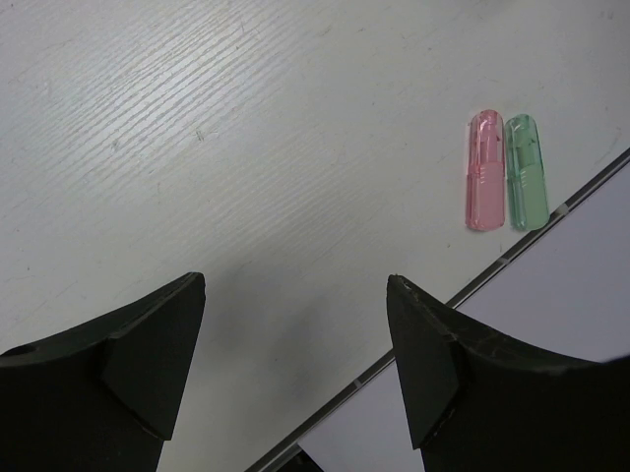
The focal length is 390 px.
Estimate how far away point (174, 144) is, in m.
0.233
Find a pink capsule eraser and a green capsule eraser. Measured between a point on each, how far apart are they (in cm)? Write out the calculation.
Pink capsule eraser: pixel (486, 154), depth ≈ 27.2 cm
Green capsule eraser: pixel (526, 172), depth ≈ 28.0 cm
Difference in the image plane ≈ 3.5 cm
Depth difference = 28.0 - 27.2 = 0.8 cm
Total distance = sqrt(difference in the image plane^2 + depth difference^2) = sqrt(3.5^2 + 0.8^2) = 3.6 cm
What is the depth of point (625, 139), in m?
0.311
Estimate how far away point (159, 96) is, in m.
0.227
